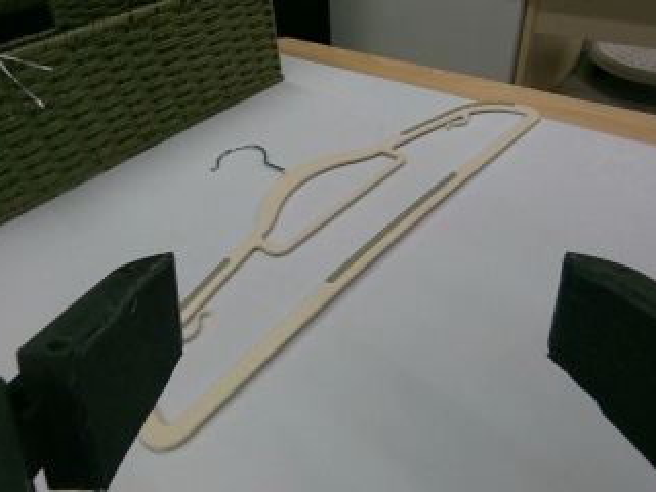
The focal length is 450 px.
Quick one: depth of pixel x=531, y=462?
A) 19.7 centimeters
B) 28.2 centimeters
A) 19.7 centimeters
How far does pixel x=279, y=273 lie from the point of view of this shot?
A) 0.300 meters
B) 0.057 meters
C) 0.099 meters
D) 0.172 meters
A) 0.300 meters
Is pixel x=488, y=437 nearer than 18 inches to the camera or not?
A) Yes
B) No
A) Yes
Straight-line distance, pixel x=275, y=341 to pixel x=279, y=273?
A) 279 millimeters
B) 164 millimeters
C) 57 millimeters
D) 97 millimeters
C) 57 millimeters
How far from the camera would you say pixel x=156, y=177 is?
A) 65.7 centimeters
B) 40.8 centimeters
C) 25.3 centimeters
B) 40.8 centimeters
